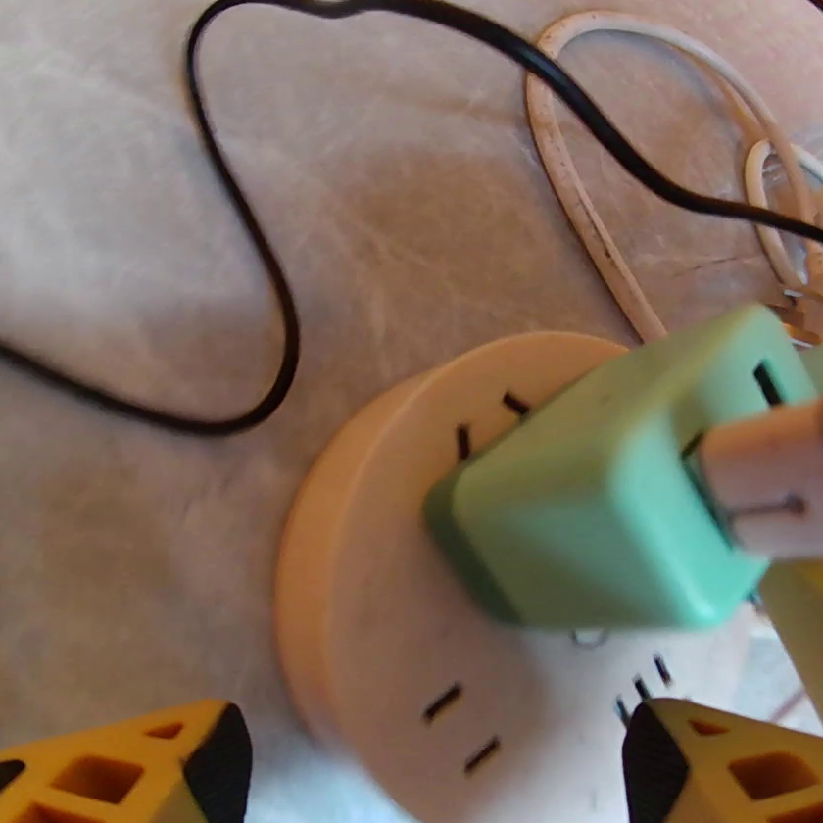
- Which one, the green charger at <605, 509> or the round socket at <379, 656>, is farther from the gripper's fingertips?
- The green charger.
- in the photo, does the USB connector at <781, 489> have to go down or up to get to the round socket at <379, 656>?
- Down.
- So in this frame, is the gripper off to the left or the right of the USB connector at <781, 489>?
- Left.
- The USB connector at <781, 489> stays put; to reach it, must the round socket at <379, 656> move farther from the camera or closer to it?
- Closer.
